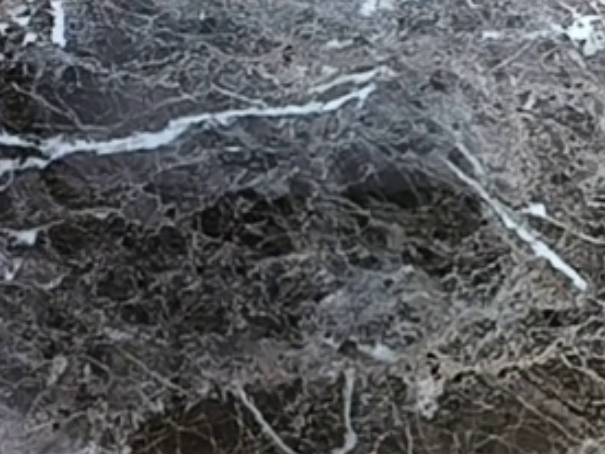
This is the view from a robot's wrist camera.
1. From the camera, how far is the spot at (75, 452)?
Somewhere near 270 mm.
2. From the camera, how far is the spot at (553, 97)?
Somewhere near 351 mm.
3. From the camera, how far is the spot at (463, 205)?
Somewhere near 325 mm.
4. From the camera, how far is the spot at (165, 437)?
Somewhere near 276 mm.
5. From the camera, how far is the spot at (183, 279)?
Somewhere near 297 mm.
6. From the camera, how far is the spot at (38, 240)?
Somewhere near 294 mm.
